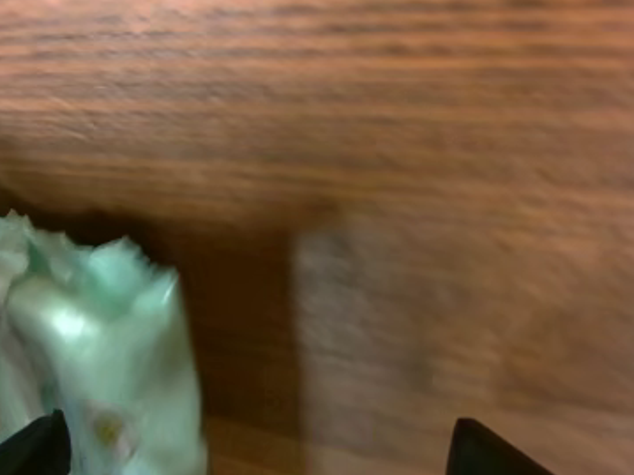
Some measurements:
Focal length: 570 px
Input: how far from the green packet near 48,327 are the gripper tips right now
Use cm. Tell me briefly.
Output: Around 4.1 centimetres, I'd say.
